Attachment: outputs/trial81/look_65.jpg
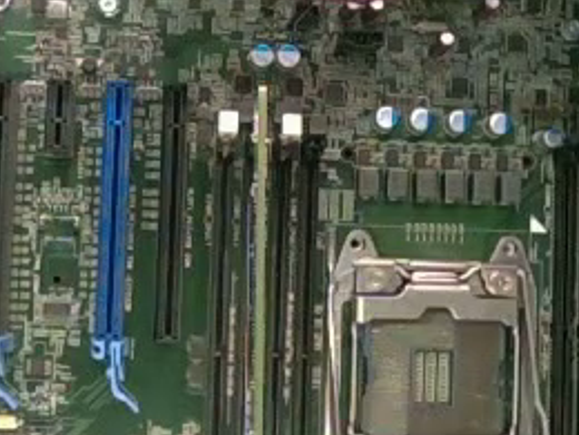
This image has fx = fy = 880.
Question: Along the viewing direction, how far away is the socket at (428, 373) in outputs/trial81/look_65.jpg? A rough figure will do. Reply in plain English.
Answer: 32 cm or so.

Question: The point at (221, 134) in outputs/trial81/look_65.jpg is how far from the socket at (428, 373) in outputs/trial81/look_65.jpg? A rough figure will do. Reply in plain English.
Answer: approx 11 cm

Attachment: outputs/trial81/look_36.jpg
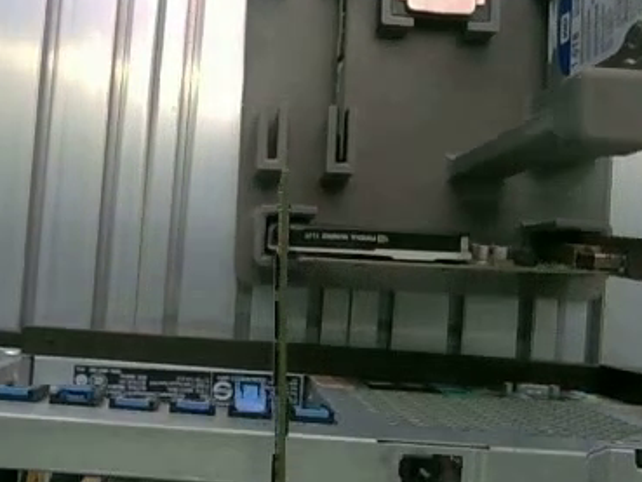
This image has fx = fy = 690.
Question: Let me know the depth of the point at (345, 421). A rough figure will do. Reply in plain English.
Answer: I'd estimate 24 cm.

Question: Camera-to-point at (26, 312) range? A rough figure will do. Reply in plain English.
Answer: About 36 cm from the camera.

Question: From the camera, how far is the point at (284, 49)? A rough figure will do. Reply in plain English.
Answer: Estimated at 38 cm.

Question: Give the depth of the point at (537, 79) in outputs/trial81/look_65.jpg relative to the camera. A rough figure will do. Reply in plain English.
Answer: Roughly 34 cm from the viewpoint.

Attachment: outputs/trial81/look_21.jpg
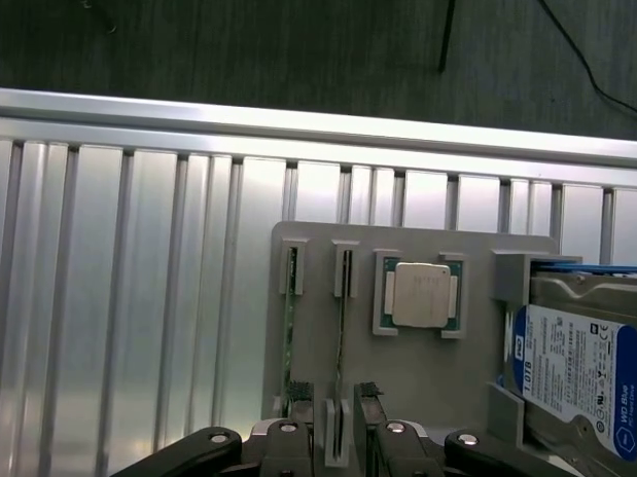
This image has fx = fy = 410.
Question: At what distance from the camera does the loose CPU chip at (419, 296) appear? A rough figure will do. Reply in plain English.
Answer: Looks like 27 cm.

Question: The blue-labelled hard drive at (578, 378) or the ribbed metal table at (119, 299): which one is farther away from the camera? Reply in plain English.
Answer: The ribbed metal table is further away.

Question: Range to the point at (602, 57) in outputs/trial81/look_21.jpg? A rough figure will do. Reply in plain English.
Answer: 122 cm.

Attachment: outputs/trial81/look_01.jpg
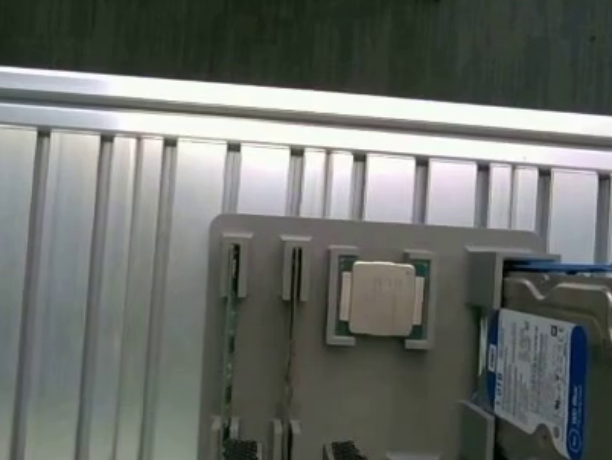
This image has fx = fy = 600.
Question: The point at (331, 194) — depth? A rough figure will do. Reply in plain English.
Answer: 38 cm.

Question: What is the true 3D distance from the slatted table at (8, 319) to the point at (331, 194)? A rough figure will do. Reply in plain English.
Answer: Roughly 21 cm in a straight line.

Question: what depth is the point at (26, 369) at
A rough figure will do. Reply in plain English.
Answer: Looks like 35 cm.

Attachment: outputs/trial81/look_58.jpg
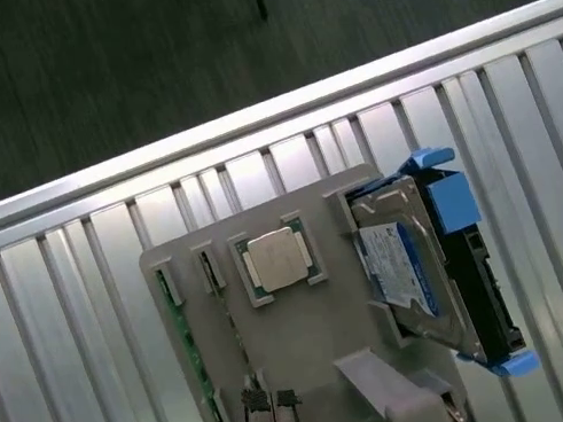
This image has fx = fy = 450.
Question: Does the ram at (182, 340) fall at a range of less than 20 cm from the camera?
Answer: No.

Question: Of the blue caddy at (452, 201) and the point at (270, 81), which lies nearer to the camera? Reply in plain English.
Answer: The blue caddy at (452, 201) is closest.

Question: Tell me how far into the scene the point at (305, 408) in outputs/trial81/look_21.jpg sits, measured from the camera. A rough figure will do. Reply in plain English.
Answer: The depth is 12 cm.

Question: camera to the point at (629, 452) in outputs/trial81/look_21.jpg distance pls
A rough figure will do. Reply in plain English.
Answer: It's about 18 cm away.

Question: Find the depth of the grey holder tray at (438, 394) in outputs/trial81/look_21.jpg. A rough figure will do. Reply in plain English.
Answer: Around 29 cm.

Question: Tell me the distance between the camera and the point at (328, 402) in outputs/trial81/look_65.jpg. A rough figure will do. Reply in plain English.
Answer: Roughly 32 cm from the viewpoint.

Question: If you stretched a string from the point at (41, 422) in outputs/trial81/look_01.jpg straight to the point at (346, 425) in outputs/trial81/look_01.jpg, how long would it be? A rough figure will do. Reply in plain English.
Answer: Roughly 19 cm in a straight line.

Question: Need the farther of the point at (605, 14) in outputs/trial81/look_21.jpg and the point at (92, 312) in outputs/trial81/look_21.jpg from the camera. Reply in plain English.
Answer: That's the point at (605, 14) in outputs/trial81/look_21.jpg.

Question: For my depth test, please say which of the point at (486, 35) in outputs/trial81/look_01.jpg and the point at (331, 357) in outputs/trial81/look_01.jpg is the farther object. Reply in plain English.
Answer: The point at (486, 35) in outputs/trial81/look_01.jpg sits farther back.

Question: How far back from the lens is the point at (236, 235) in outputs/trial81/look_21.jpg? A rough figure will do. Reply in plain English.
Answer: 29 cm or so.

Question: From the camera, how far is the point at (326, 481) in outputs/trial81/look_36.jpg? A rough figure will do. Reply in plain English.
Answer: Maybe 21 cm.

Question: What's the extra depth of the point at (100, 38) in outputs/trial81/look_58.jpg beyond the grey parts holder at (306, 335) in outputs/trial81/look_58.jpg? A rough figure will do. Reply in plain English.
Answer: Around 85 cm, I think.

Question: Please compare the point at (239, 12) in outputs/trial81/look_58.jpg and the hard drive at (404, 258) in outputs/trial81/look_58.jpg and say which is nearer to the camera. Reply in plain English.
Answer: That's the hard drive at (404, 258) in outputs/trial81/look_58.jpg.

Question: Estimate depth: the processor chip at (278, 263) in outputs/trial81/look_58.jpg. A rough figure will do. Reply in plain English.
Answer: The processor chip at (278, 263) in outputs/trial81/look_58.jpg sits about 35 cm away.

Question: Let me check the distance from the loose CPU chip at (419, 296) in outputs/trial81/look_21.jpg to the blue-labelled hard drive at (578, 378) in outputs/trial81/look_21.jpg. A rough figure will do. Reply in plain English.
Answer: They're about 10 cm apart.

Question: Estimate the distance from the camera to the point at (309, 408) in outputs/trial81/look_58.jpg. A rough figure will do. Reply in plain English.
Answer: 36 cm or so.

